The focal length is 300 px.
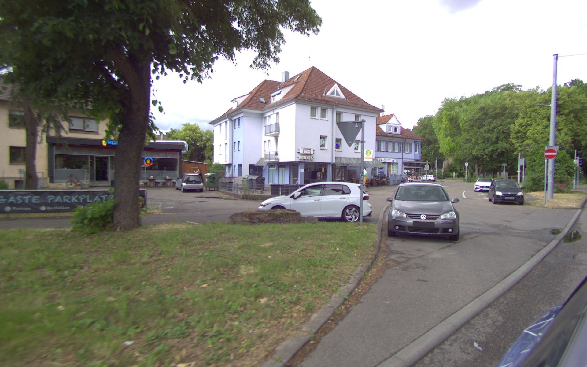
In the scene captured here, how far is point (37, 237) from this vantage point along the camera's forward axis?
21.9 ft

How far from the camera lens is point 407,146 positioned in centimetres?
5008

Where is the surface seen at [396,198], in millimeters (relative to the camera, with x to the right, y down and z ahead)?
(3055, 510, 8657)

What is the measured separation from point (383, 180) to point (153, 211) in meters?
32.4

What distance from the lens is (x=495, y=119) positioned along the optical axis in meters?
57.4

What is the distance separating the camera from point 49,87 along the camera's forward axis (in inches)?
294

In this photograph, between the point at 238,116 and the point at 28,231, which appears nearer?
the point at 28,231

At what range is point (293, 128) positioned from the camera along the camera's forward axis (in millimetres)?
29787

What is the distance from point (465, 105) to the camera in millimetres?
73330

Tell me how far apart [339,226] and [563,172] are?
85.9 feet

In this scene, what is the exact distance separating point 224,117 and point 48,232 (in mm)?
35081

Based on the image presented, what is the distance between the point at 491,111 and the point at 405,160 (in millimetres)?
24550

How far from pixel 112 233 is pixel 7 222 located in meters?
5.73

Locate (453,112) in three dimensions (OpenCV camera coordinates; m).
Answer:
(40.72, -16.28, 75.54)

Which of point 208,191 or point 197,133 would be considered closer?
point 208,191

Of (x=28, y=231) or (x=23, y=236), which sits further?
(x=28, y=231)

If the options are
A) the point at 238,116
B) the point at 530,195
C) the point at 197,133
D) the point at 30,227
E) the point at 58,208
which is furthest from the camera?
the point at 197,133

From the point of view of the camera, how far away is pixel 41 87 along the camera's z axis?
762cm

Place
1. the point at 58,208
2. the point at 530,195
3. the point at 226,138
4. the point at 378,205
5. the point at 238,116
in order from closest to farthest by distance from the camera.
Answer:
the point at 58,208, the point at 378,205, the point at 530,195, the point at 238,116, the point at 226,138

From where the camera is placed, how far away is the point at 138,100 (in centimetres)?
749

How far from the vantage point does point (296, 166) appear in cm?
3295

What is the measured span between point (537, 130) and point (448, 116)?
48.2 metres

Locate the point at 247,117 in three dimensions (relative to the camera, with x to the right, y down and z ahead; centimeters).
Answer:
(-506, -732, 3687)
